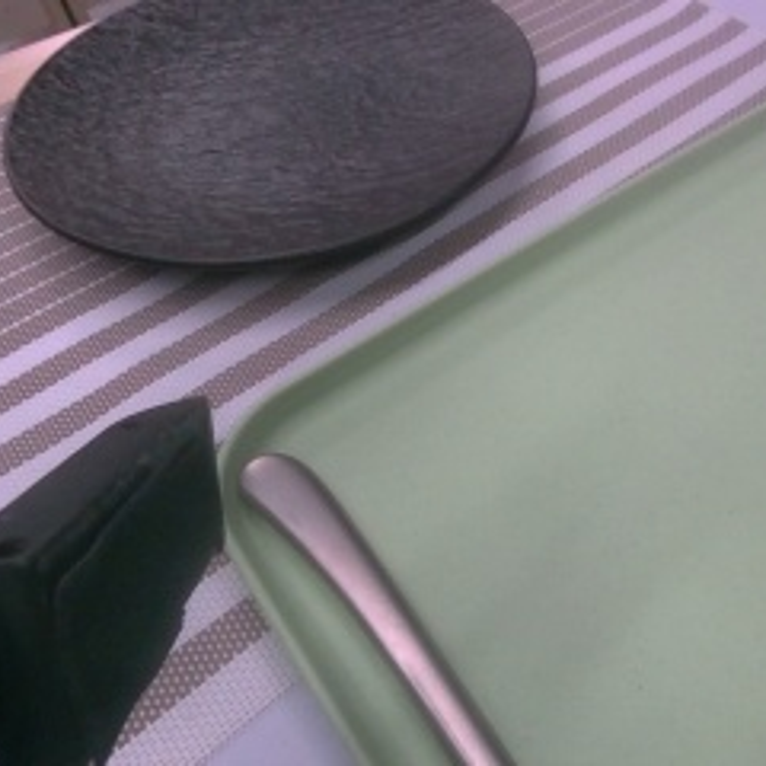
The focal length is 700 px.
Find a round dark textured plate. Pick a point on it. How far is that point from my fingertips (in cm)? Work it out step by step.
Where the fingertips would meet: at (515, 429), depth ≈ 11.4 cm
Round dark textured plate: at (244, 132), depth ≈ 27.5 cm
Ahead = object depth - fingertip depth = 27.5 - 11.4 = 16.1 cm
Right of the fingertips ≈ -9.4 cm
Down from the fingertips ≈ -10.7 cm
Total distance = √(ahead² + right² + down²) = √(16.1² + (-9.4)² + (-10.7)²) = 21.5 cm
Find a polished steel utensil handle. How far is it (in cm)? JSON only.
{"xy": [298, 502], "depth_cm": 18.8}
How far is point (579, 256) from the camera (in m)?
0.238
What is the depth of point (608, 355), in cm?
21.5
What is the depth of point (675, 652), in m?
0.166
